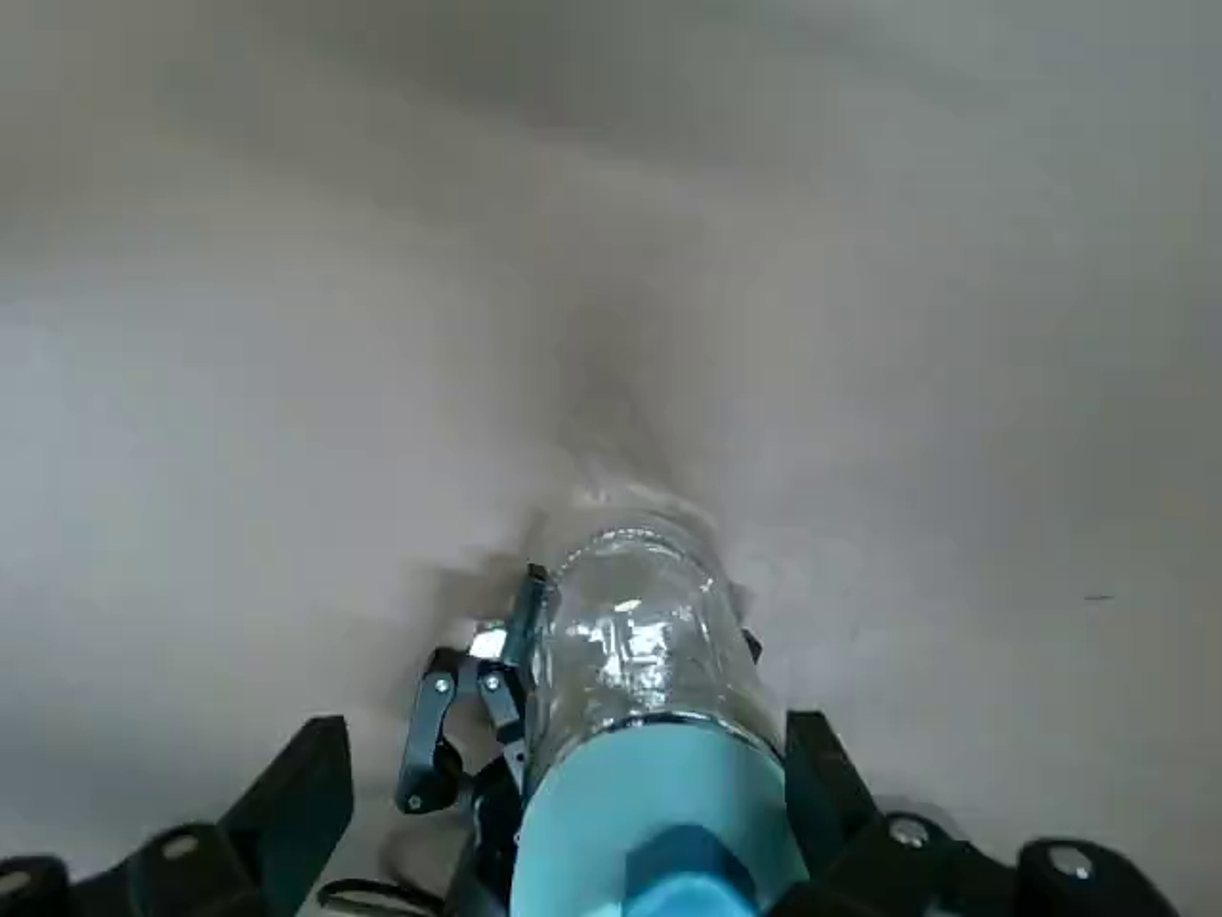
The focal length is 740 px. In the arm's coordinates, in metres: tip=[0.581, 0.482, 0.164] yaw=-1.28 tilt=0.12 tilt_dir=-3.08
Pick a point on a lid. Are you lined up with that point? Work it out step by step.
Lid: pixel (650, 824)
Spot straight below the gripper: (603, 507)
Gap right in the picture: about 0.015 m
Gap up in the picture: about -0.008 m
Picture right, in the arm's axes = (cos(yaw), sin(yaw)) = (cos(-1.28), sin(-1.28)) = (0.287, -0.958)
Picture up, in the arm's axes = (-sin(yaw), cos(yaw)) = (0.958, 0.287)
Move = gap right * picture right + gap up * picture up = 0.015 * (0.287, -0.958) + (-0.008) * (0.958, 0.287) = (-0.003, -0.017) m
Goal = tip + move = (0.581, 0.482) + (-0.003, -0.017) = (0.578, 0.465) m
Length of the move = sqrt((-0.003)^2 + (-0.017)^2) = 0.017 m
Lined up (within 0.02 m)? 0.017 < 0.02, so yes
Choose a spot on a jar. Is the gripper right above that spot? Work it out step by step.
Jar: pixel (631, 640)
Spot straight below the gripper: (603, 507)
Gap right in the picture: about 0.011 m
Gap up in the picture: about -0.003 m
Picture right, in the arm's axes = (cos(yaw), sin(yaw)) = (cos(-1.28), sin(-1.28)) = (0.287, -0.958)
Picture up, in the arm's axes = (-sin(yaw), cos(yaw)) = (0.958, 0.287)
Move = gap right * picture right + gap up * picture up = 0.011 * (0.287, -0.958) + (-0.003) * (0.958, 0.287) = (0.000, -0.011) m
Goal = tip + move = (0.581, 0.482) + (0.000, -0.011) = (0.581, 0.471) m
Length of the move = sqrt(0.000^2 + (-0.011)^2) = 0.011 m
Lined up (within 0.02 m)? 0.011 < 0.02, so yes
